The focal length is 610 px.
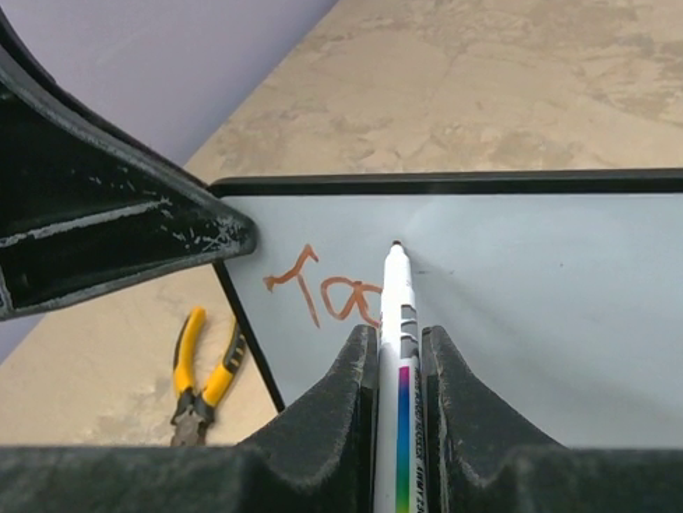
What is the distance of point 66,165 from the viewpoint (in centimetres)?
18.9

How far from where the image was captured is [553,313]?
19.8 centimetres

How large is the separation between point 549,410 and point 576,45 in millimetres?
437

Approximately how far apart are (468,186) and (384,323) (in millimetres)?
57

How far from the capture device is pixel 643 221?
166 millimetres

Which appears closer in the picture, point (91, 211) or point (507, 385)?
point (91, 211)

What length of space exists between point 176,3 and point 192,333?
1.180ft

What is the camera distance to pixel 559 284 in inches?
7.49

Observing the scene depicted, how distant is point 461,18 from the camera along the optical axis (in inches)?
25.51

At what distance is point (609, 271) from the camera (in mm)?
180

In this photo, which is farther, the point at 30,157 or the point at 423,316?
the point at 423,316

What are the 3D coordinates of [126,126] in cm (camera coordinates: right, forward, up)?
(-21.2, 63.4, 12.9)

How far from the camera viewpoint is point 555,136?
48.4 centimetres

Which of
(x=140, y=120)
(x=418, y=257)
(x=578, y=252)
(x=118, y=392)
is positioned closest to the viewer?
(x=578, y=252)

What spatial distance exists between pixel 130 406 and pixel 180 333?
6.5 centimetres

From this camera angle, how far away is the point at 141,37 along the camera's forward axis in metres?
0.625

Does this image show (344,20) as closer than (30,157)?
No

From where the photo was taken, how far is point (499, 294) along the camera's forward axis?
0.202 meters

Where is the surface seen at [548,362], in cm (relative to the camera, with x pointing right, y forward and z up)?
(7.5, 21.0, -3.8)

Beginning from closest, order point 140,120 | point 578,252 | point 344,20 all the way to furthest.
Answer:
point 578,252 → point 140,120 → point 344,20

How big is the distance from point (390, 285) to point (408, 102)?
1.467 feet

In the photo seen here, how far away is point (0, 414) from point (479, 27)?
571 millimetres

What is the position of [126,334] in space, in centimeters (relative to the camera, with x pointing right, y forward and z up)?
(-17.8, 52.7, -6.6)
